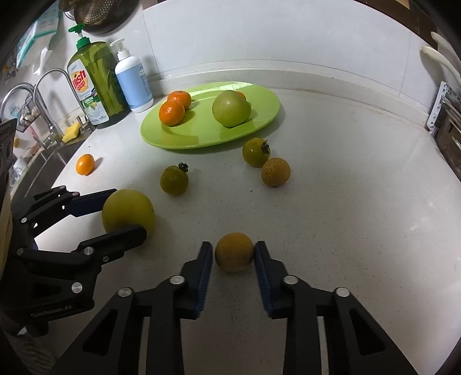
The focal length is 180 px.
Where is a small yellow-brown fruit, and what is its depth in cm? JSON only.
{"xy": [234, 252], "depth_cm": 11.2}
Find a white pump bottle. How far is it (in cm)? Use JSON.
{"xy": [132, 84], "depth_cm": 26.7}
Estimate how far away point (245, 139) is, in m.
0.216
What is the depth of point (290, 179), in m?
0.173
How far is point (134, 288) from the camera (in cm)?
12.2
